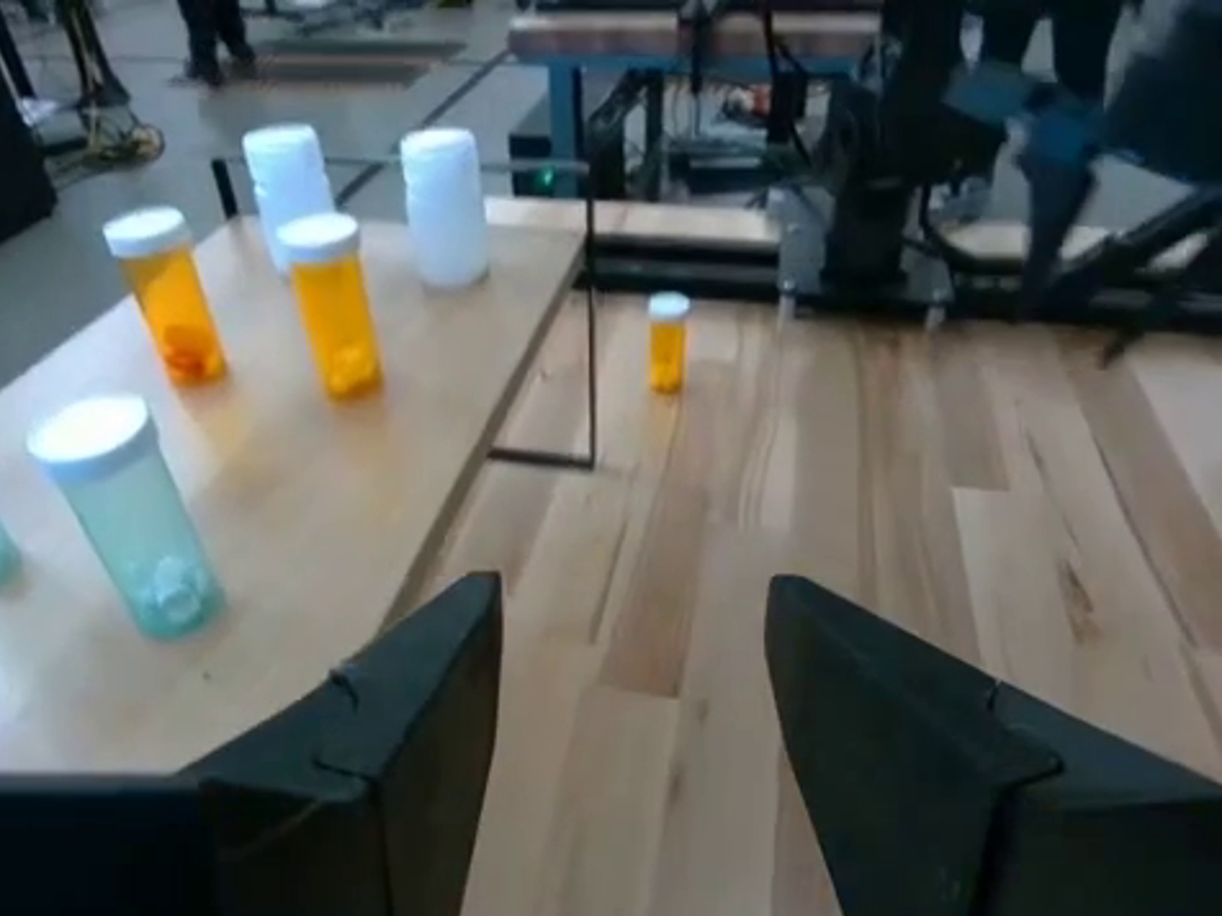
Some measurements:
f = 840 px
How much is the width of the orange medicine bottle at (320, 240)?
It measures about 2.3cm.
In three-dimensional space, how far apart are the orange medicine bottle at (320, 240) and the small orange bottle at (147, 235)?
~6.4cm
